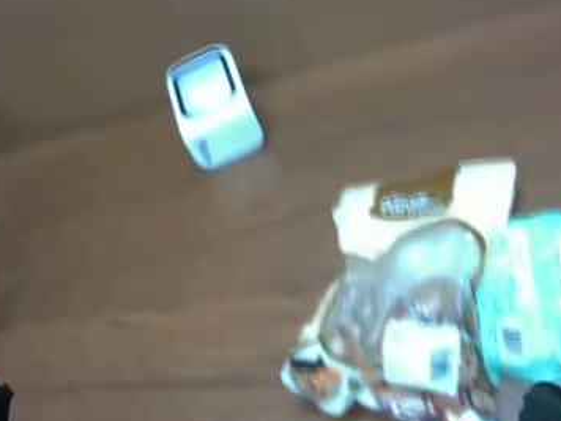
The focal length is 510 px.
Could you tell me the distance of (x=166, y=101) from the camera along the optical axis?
0.789 meters

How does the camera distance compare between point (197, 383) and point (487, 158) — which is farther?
point (487, 158)

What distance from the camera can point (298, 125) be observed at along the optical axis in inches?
24.45

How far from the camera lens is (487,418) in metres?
0.311

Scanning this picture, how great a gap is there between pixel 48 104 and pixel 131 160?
23.1cm

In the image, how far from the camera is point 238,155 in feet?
2.021

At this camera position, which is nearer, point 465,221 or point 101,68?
point 465,221

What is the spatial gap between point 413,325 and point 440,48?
1.327ft

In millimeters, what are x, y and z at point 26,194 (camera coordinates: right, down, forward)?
(-385, -24, 768)

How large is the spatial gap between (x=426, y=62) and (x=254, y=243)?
1.001 feet

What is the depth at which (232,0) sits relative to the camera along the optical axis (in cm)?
65.4

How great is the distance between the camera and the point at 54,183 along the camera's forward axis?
0.757 meters

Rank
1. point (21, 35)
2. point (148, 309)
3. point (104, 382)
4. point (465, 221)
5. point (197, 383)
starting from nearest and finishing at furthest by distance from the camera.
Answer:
point (465, 221)
point (197, 383)
point (104, 382)
point (148, 309)
point (21, 35)

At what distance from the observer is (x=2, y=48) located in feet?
2.513

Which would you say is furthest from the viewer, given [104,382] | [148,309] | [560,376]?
[148,309]

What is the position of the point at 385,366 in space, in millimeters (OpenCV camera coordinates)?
(69, 103, 334)

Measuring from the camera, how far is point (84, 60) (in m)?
0.758

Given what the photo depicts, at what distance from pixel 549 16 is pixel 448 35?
0.111 meters

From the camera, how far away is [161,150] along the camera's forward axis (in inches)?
27.67

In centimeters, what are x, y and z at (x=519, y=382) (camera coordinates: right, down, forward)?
(15.6, 11.2, 33.1)

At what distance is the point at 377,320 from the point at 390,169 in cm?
20.2

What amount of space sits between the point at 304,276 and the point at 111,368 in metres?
0.200

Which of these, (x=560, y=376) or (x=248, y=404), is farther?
(x=248, y=404)
